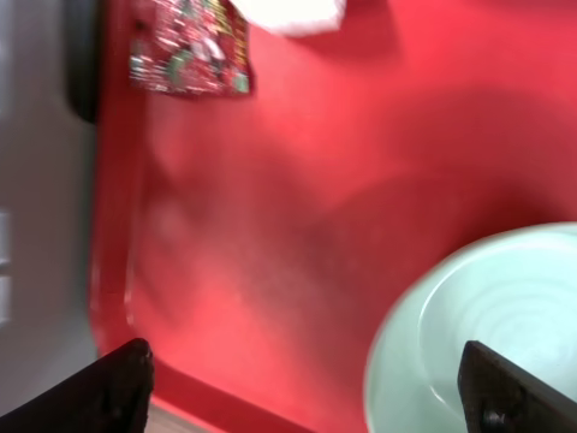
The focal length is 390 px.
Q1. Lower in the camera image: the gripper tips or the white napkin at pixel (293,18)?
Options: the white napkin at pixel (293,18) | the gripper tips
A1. the gripper tips

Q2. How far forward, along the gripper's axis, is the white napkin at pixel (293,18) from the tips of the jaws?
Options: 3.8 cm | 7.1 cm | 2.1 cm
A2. 7.1 cm

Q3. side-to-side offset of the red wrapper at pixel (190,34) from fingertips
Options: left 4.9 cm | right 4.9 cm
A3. left 4.9 cm

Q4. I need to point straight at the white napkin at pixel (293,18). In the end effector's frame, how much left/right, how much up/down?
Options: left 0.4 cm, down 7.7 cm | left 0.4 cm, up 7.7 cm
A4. left 0.4 cm, up 7.7 cm

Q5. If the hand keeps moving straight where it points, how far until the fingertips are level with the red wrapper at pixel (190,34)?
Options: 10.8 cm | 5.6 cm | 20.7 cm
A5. 10.8 cm

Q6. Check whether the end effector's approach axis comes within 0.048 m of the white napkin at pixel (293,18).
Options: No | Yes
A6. No

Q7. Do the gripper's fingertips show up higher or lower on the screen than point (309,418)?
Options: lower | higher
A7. higher

